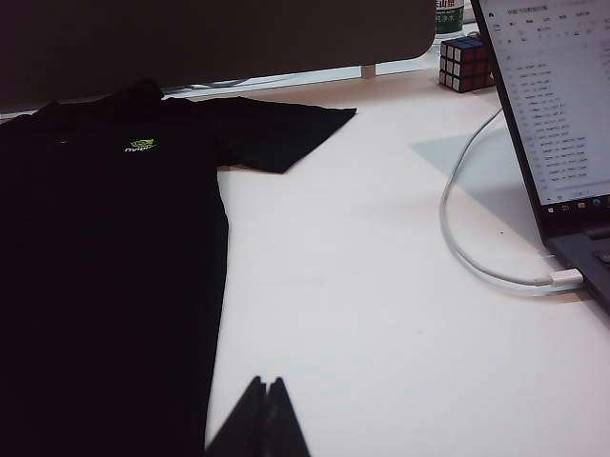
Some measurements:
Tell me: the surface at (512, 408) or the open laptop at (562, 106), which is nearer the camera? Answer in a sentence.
Out of the surface at (512, 408) and the open laptop at (562, 106), closest to the camera is the surface at (512, 408).

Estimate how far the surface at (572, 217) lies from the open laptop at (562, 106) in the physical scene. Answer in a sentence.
The direct distance between the open laptop at (562, 106) and the surface at (572, 217) works out to 0.077 m.

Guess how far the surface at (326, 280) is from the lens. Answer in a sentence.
Looking through the camera, the surface at (326, 280) is about 0.312 m away.

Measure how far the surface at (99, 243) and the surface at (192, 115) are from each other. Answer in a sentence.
In the real scene, the surface at (99, 243) and the surface at (192, 115) are separated by 0.323 m, point to point.

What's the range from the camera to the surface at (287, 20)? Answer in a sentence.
Looking through the camera, the surface at (287, 20) is about 0.639 m away.

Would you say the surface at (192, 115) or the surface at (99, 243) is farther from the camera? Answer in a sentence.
Of the surface at (192, 115) and the surface at (99, 243), the camera is farther from the surface at (192, 115).

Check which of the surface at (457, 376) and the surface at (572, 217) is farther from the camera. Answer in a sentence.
Comparing the surface at (572, 217) and the surface at (457, 376), the more distant object is the surface at (572, 217).

